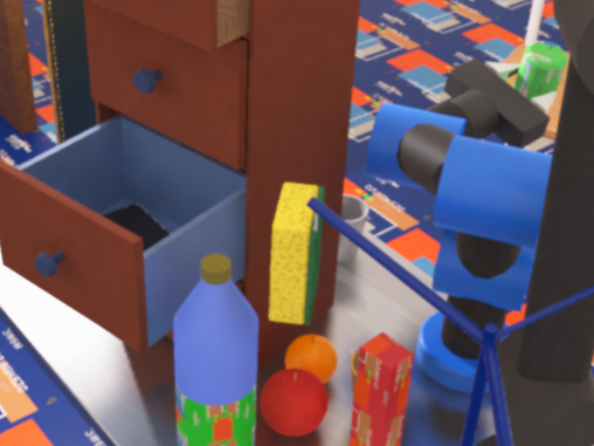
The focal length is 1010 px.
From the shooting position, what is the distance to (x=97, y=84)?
3.925 feet

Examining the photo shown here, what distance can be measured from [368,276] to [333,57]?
0.427m

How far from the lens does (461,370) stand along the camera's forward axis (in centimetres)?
128.9

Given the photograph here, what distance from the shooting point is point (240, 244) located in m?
1.178

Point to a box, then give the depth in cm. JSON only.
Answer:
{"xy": [379, 405], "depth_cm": 111.6}

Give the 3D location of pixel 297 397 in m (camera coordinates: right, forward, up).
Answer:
(0.001, 1.191, -0.205)

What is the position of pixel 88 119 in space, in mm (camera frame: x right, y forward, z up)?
(-499, 2414, 246)

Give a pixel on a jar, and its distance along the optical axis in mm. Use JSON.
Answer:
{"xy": [540, 69], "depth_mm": 1412}

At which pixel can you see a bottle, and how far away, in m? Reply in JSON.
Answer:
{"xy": [215, 383], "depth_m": 1.041}

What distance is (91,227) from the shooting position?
41.14 inches

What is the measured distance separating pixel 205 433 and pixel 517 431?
329mm

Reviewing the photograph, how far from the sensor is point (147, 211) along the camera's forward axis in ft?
4.287

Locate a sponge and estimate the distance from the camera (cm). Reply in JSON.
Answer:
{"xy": [295, 255], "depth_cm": 91.8}

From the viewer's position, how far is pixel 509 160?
1060 millimetres

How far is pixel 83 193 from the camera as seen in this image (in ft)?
4.130

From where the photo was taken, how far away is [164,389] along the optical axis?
4.223 ft

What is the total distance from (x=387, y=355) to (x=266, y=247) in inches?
8.37

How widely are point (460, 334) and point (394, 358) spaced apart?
22.7cm
